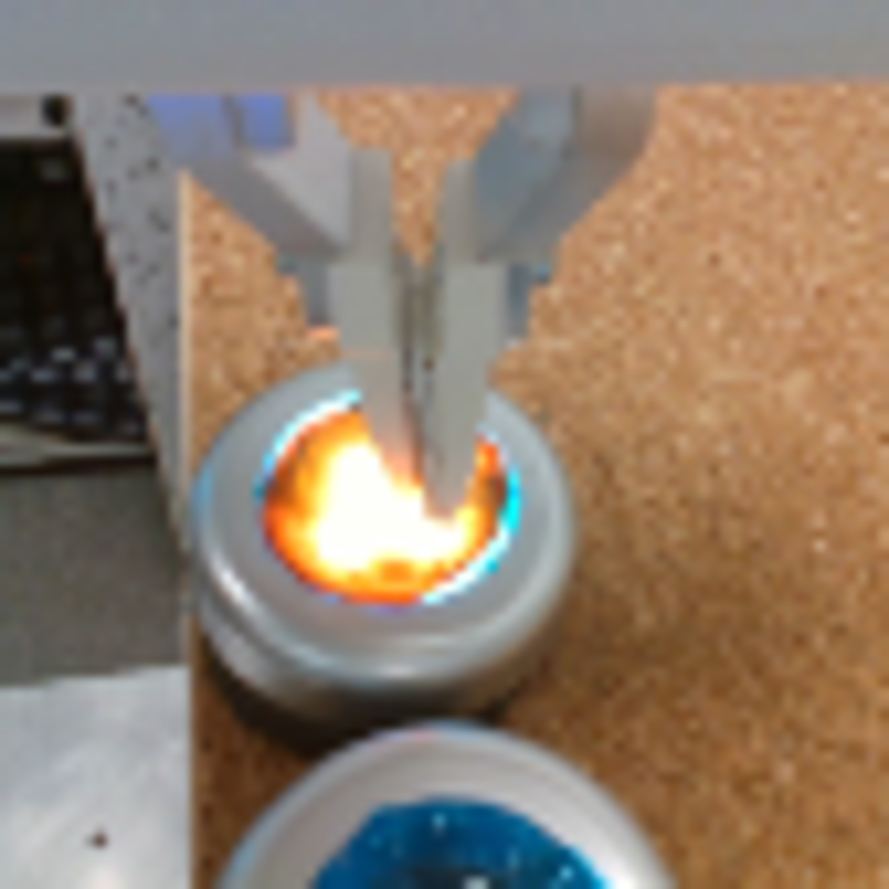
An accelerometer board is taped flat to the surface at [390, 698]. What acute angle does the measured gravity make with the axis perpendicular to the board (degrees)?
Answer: 75 deg.
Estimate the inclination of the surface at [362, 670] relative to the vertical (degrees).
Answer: 47 deg.
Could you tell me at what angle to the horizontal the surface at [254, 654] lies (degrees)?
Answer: 76 deg.
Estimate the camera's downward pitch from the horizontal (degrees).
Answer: 54 deg.
